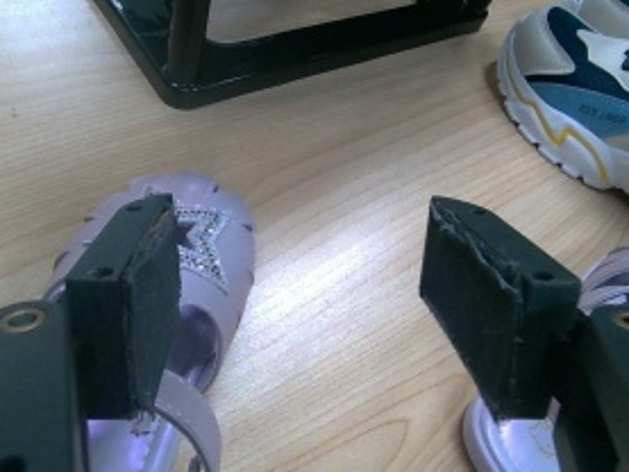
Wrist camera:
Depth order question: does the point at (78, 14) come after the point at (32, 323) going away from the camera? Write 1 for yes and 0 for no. 1
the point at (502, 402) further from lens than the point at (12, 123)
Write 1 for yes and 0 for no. 0
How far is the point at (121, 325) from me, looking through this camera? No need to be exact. 0.07 metres
